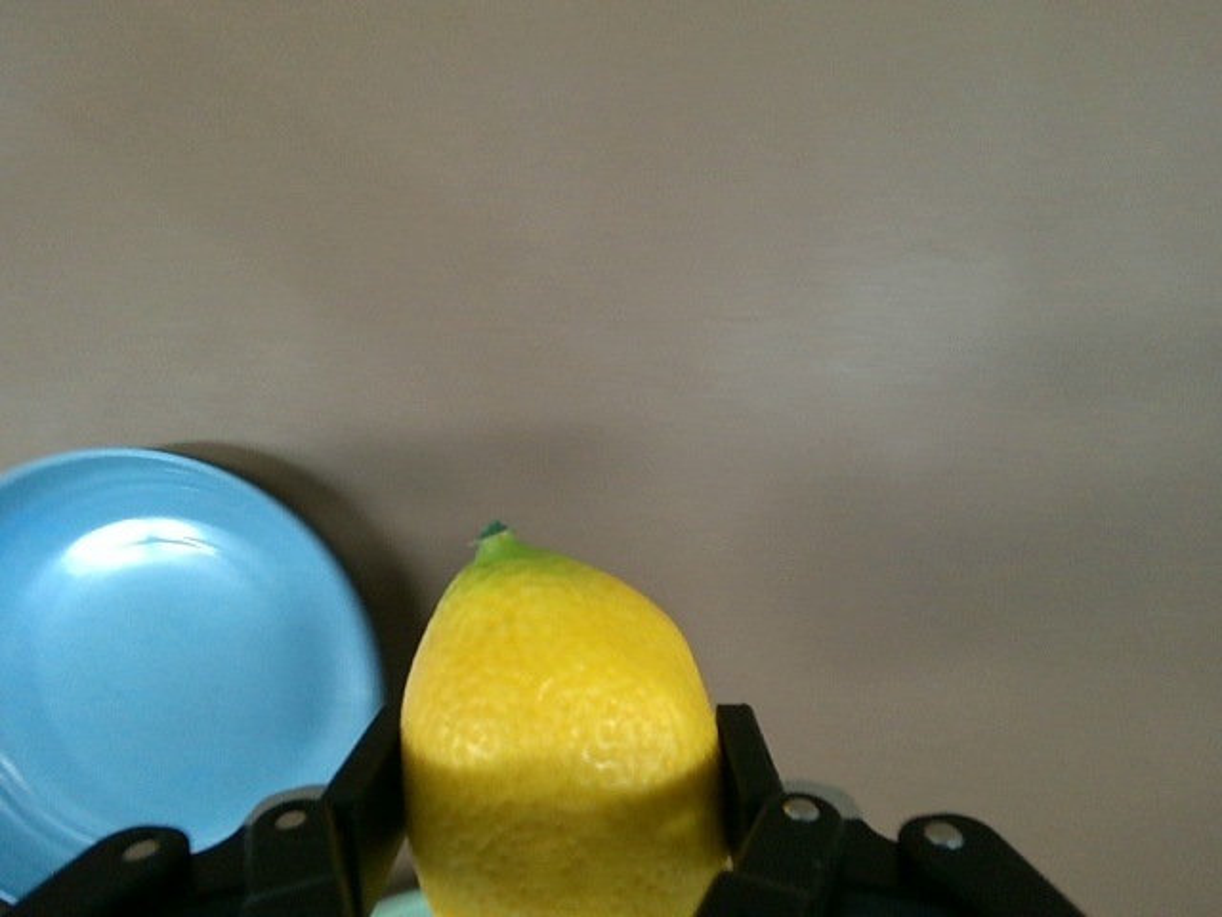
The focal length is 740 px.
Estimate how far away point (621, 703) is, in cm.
12.4
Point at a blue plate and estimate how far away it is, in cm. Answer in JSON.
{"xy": [172, 661], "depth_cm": 30.0}
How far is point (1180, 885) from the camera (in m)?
0.316
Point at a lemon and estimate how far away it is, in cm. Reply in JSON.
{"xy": [560, 736], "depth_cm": 12.0}
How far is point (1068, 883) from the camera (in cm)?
31.7
